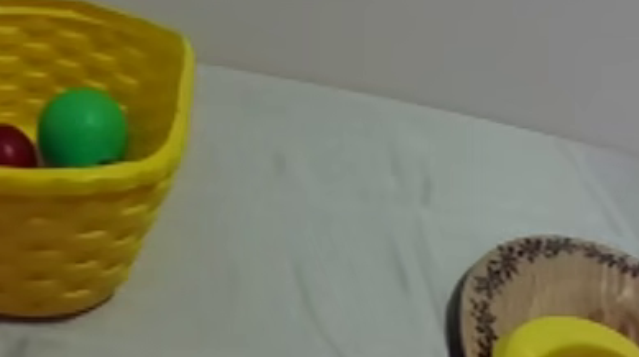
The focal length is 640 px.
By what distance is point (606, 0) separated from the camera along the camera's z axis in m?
0.607

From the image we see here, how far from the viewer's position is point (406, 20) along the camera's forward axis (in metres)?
0.624

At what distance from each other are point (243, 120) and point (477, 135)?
9.54 inches

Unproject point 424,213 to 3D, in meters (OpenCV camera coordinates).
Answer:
(0.083, 0.027, 0.501)

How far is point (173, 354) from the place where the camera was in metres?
0.331

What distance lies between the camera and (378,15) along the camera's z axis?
62.2cm

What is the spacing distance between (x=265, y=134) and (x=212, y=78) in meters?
0.111

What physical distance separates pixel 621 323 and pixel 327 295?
0.733ft

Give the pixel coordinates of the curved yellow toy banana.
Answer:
(577, 354)

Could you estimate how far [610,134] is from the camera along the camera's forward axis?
0.689 metres

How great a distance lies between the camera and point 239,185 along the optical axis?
48.0 cm

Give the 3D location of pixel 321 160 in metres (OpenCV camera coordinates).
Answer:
(0.001, -0.015, 0.538)

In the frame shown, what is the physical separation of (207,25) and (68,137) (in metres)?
0.269

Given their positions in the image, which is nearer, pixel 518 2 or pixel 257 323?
pixel 257 323

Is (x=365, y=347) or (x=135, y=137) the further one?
(x=135, y=137)

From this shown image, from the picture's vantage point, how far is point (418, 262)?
0.446 metres

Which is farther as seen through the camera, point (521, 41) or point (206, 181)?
point (521, 41)

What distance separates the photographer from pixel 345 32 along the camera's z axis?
631mm
